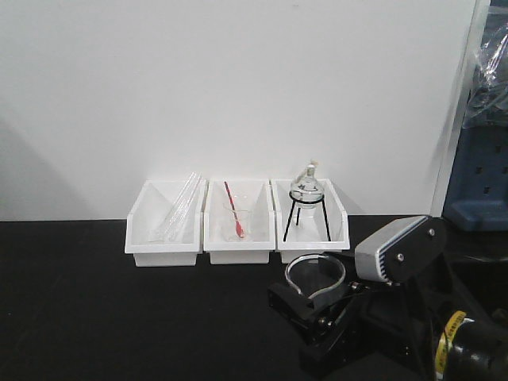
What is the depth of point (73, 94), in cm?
91.9
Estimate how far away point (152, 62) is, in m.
0.89
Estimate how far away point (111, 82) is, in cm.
91.1
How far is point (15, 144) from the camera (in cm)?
95.1
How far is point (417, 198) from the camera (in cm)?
106.2
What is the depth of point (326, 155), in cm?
99.4
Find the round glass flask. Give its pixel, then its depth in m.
(307, 191), 0.915 m
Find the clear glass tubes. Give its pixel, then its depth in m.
(175, 231), 0.966 m
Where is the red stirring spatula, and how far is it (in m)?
(240, 232), 0.960 m
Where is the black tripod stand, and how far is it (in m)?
(323, 198), 0.964 m
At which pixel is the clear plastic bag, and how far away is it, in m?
(487, 101), 0.859 m
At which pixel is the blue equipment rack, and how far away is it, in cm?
(479, 203), 102.8 cm
